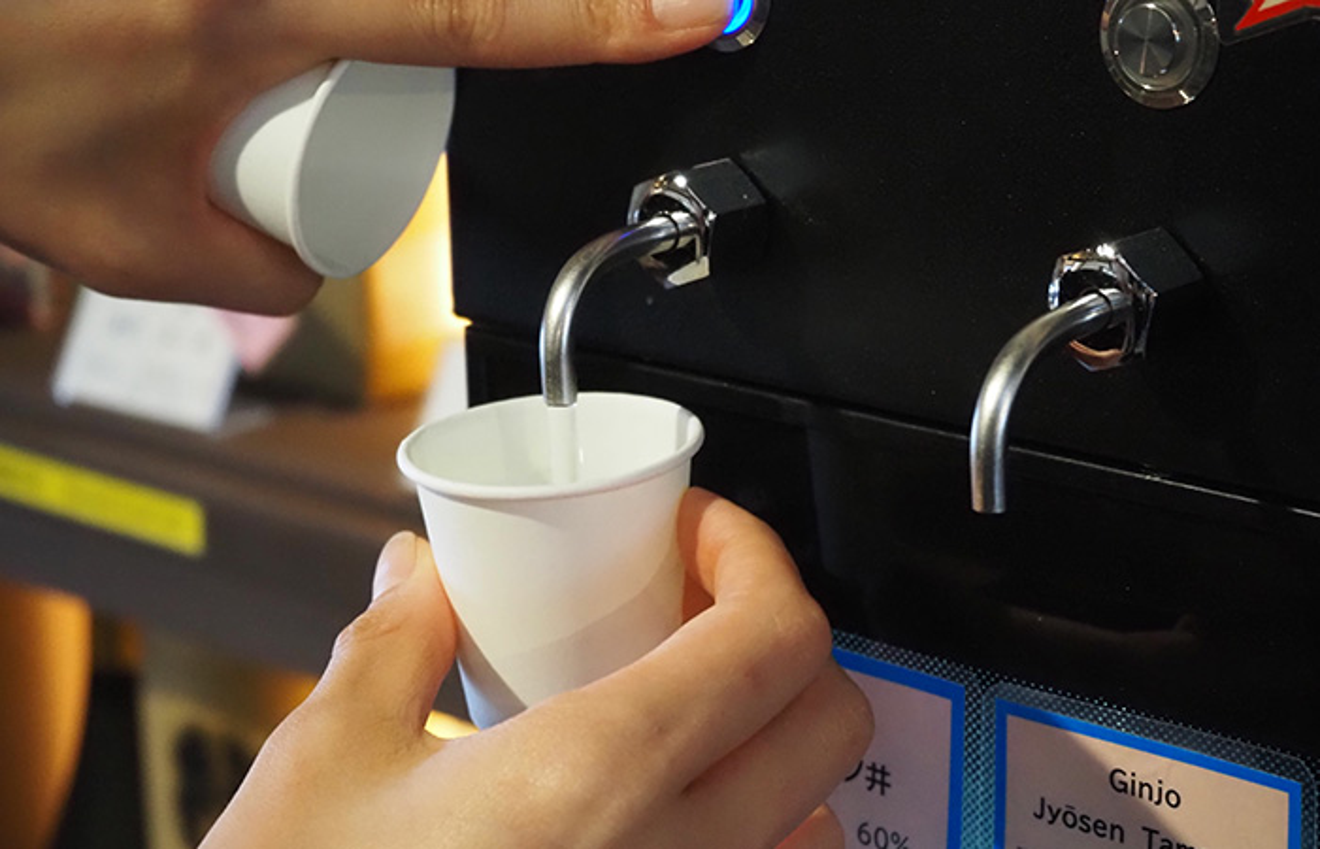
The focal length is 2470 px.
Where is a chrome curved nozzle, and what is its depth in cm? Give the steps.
Location: (662, 246)
Opposite edges: (542, 346), (747, 176)
Span in the image = √((747 - 542)² + (346 - 176)²) = 266 px
True span ≈ 5.3 cm
Distance from the camera = focal length × true span / span in the image = 2470 × 5.3 / 266 = 49.2 cm
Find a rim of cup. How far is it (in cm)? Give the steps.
Location: (551, 487)
Opposite edges: (404, 472), (698, 446)
Span in the image = √((698 - 404)² + (472 - 446)²) = 295 px
True span ≈ 5.5 cm
Distance from the camera = focal length × true span / span in the image = 2470 × 5.5 / 295 = 46.1 cm
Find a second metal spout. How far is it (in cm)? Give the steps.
Location: (1013, 376)
Opposite edges: (972, 508), (1098, 289)
Span in the image = √((1098 - 972)² + (508 - 289)²) = 253 px
True span ≈ 4.3 cm
Distance from the camera = focal length × true span / span in the image = 2470 × 4.3 / 253 = 42.0 cm
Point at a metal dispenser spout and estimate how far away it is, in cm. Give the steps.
Location: (1077, 321)
Opposite edges: (972, 506), (1168, 234)
Span in the image = √((1168 - 972)² + (506 - 234)²) = 335 px
True span ≈ 6.0 cm
Distance from the camera = focal length × true span / span in the image = 2470 × 6.0 / 335 = 44.2 cm
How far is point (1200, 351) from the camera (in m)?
0.45
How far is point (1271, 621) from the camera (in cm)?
45.5
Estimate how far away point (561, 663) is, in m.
0.49
